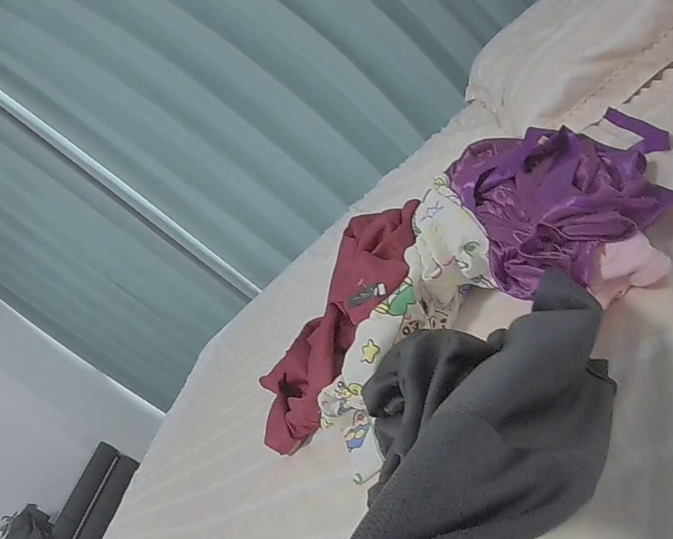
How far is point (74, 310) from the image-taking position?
2.40 m

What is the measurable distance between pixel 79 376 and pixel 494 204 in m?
3.09

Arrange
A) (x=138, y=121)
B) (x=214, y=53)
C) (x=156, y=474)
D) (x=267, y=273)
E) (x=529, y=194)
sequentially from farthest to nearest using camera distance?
(x=267, y=273)
(x=138, y=121)
(x=214, y=53)
(x=156, y=474)
(x=529, y=194)

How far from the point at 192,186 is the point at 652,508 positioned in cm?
189.7

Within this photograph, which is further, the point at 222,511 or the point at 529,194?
the point at 222,511

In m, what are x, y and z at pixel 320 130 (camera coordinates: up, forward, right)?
(0.534, 1.588, -0.058)

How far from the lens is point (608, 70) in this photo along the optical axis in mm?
492

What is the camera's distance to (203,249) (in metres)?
1.97

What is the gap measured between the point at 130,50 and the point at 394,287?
164.9cm

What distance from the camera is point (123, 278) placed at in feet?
7.12

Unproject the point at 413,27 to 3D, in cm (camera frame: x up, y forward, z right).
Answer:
(82.5, 134.3, 25.6)

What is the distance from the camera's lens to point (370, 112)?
152.2 cm

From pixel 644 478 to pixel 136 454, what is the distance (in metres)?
3.09

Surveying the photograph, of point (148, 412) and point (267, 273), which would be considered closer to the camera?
point (267, 273)

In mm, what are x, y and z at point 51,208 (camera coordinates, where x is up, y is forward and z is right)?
(410, 1976, -1519)

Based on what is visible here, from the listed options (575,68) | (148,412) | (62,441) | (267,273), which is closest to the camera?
(575,68)

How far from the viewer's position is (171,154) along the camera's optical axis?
1732 millimetres

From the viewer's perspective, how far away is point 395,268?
0.45 m

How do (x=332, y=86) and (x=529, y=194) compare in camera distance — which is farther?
(x=332, y=86)

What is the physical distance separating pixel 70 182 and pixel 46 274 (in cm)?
75.8

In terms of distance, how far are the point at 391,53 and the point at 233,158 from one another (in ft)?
2.42

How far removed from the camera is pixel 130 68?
5.055 feet

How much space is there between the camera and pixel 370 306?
0.44 meters
